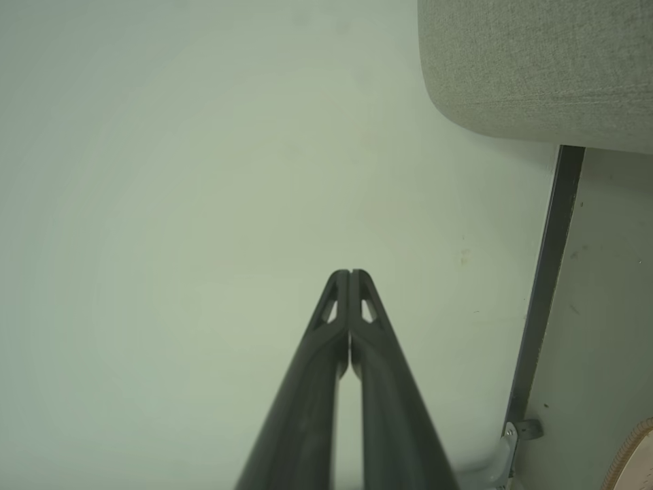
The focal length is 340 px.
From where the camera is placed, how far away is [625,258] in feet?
1.597

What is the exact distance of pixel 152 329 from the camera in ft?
2.125

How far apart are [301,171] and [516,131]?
335mm

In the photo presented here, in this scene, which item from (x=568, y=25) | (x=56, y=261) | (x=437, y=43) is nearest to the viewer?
(x=568, y=25)

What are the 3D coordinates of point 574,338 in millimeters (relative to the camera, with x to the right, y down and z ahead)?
(499, 187, 605)

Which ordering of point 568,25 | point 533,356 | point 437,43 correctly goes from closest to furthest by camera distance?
point 568,25, point 437,43, point 533,356

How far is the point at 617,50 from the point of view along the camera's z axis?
145 mm

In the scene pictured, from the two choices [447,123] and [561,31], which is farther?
[447,123]

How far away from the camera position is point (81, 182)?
548 millimetres

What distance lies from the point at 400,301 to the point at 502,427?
51.0 centimetres

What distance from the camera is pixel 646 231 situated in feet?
1.473

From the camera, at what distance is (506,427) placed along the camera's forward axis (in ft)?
2.506

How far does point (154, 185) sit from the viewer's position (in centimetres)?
55.6

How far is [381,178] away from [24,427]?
2.921 feet

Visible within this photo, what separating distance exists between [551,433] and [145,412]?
90.3 cm

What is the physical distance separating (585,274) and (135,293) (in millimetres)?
826

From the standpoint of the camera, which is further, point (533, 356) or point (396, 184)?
point (533, 356)

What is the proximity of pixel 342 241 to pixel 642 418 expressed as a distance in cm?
57.8

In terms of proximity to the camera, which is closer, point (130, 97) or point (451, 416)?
point (130, 97)

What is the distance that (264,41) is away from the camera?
1.608 feet

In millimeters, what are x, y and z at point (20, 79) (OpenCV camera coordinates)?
(-412, -223, 493)

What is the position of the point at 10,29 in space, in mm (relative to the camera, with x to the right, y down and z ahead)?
(-408, -278, 471)

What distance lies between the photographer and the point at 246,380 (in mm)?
706
